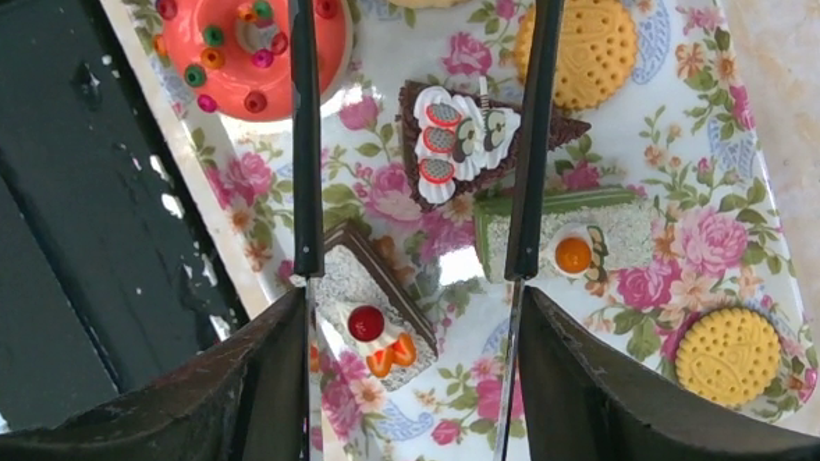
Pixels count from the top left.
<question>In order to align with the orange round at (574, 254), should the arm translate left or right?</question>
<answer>Right.</answer>
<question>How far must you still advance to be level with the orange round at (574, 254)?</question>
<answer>5.1 cm.</answer>
